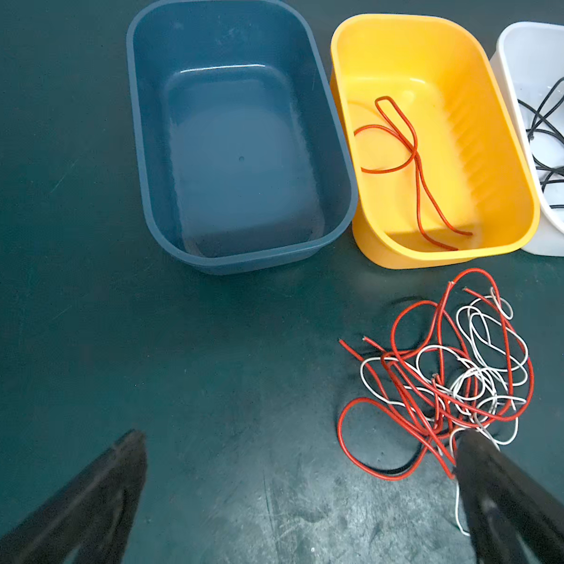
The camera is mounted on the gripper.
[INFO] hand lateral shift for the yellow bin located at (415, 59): right: 13 cm
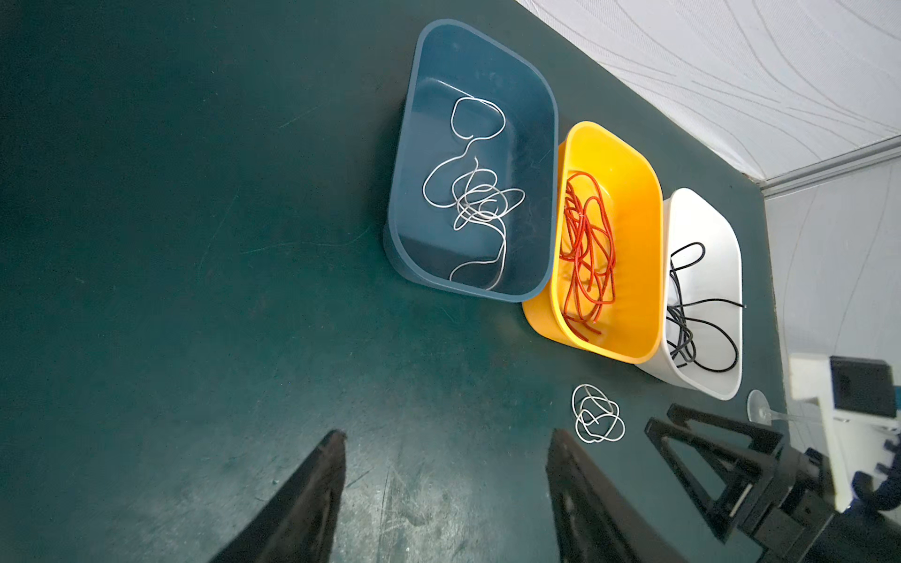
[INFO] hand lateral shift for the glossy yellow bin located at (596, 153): right: 19 cm
